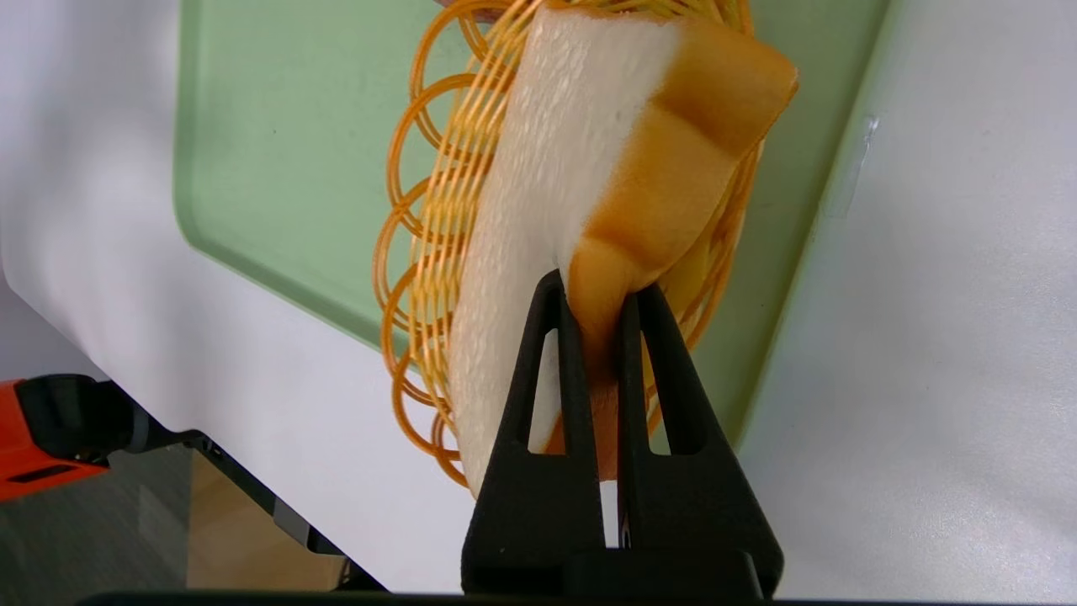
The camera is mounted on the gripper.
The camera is 7.5 inches above the work surface.
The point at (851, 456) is 0.0 inches above the work surface.
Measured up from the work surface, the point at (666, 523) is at 5.1 inches.
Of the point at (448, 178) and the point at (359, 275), the point at (359, 275) is lower.
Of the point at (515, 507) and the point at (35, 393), the point at (35, 393) is lower.
